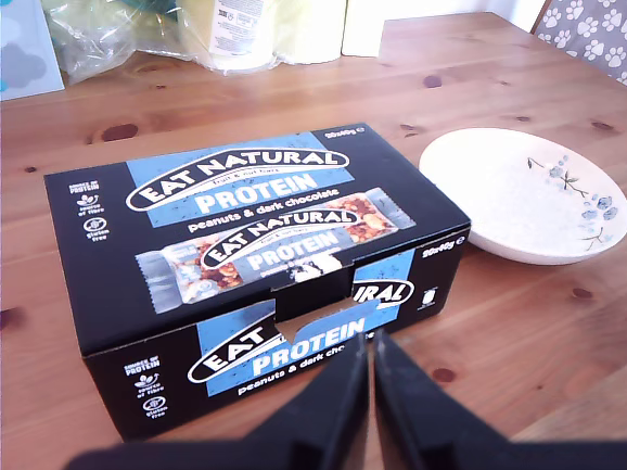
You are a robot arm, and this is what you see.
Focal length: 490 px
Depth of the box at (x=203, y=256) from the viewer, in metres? Seen from the camera, the box at (x=203, y=256) lies at a depth of 0.26 m.
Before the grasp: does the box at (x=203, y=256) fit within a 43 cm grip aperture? yes
